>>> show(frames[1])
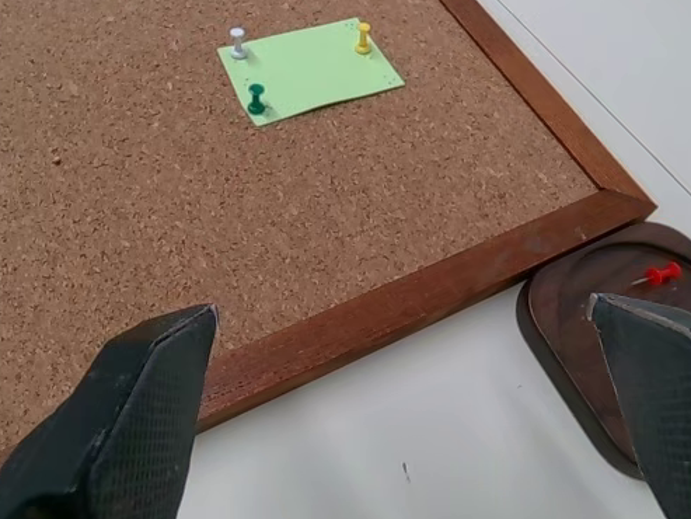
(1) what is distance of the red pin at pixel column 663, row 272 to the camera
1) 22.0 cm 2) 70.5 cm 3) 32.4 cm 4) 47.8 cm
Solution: 1
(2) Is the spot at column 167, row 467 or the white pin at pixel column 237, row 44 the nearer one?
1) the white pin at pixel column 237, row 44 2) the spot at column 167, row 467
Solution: 2
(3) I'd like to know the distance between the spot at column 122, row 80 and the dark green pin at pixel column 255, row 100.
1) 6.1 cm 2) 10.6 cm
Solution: 1
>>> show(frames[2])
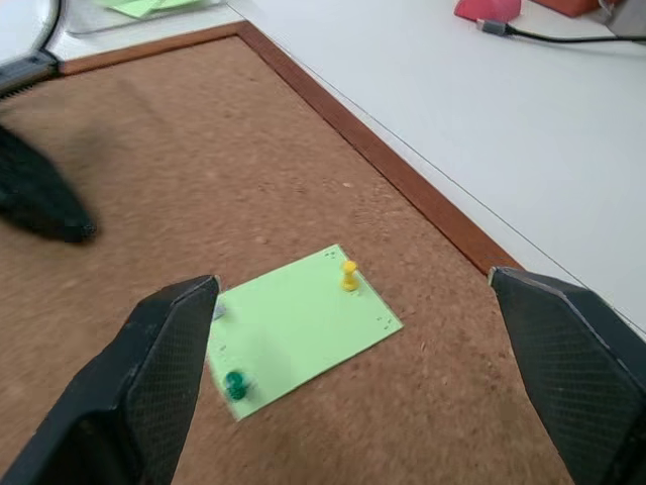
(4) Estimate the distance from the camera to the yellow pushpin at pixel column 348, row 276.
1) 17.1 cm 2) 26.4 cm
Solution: 1
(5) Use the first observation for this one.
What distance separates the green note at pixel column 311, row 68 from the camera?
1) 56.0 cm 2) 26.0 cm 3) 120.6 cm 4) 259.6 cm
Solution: 2
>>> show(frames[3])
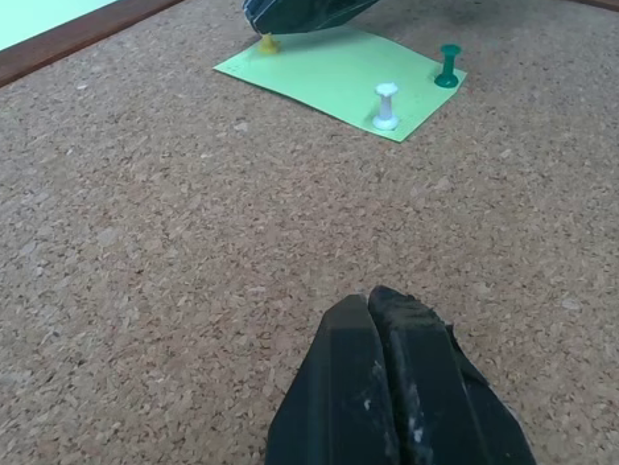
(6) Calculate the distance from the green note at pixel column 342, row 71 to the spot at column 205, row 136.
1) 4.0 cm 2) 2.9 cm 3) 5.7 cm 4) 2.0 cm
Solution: 3
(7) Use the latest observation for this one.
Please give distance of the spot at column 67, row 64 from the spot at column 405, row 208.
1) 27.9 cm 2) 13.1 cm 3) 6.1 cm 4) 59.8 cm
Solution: 2
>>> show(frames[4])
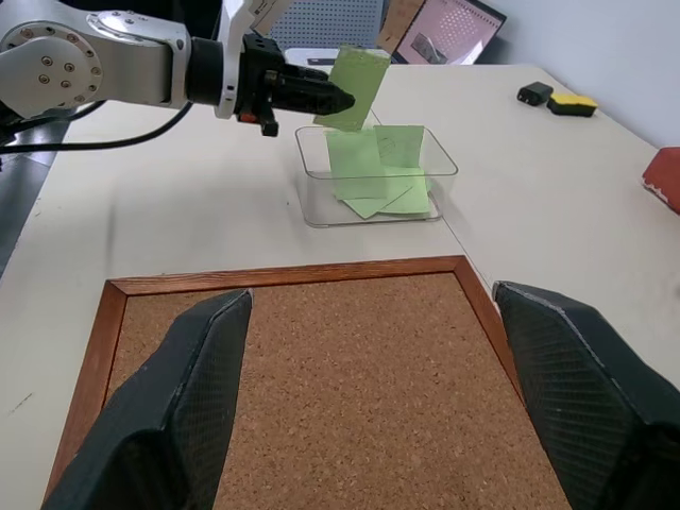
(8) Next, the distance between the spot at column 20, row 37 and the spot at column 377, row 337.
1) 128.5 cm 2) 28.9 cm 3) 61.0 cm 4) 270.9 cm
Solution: 2
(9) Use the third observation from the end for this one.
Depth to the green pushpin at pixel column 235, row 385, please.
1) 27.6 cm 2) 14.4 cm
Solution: 2
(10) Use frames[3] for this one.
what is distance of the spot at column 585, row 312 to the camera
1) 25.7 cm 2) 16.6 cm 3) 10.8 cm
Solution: 3
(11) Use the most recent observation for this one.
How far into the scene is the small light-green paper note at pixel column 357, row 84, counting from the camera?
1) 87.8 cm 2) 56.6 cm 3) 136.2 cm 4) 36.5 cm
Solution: 4
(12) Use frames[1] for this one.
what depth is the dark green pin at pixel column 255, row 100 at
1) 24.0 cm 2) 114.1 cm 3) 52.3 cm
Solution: 1
